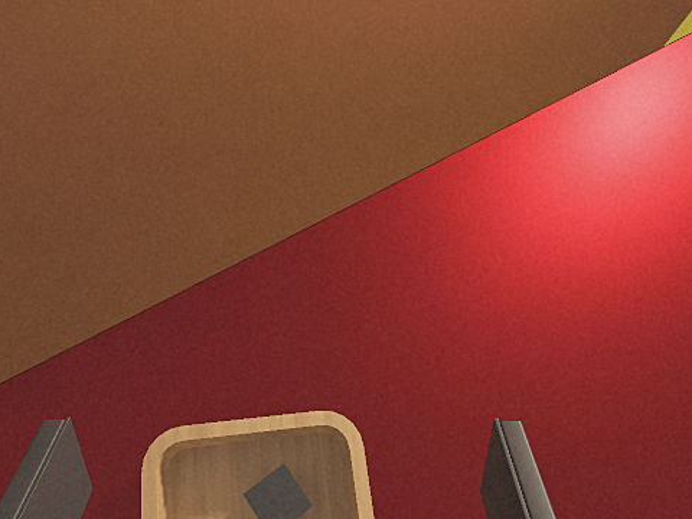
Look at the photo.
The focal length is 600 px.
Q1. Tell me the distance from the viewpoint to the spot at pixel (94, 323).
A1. ~1.145 m.

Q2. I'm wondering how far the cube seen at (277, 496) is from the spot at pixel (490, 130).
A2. ~1.284 m.

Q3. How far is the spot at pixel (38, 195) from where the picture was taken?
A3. ~0.761 m.

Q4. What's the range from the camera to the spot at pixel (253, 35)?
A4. ~0.743 m.

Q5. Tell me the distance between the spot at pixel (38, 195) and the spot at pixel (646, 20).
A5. ~1.373 m.

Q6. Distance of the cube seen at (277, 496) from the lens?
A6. ~0.321 m.

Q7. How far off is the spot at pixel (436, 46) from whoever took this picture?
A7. ~1.009 m.

